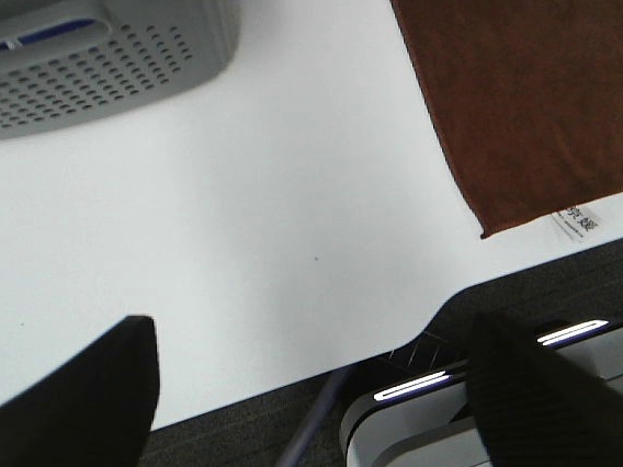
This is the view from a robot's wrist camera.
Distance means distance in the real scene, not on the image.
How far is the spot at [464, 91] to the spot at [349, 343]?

Approximately 199 mm.

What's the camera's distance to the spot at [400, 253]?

Approximately 382 mm.

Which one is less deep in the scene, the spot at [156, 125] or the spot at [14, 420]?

The spot at [14, 420].

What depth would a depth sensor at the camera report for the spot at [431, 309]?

Approximately 380 mm.

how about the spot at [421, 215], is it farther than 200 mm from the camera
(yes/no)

Yes.

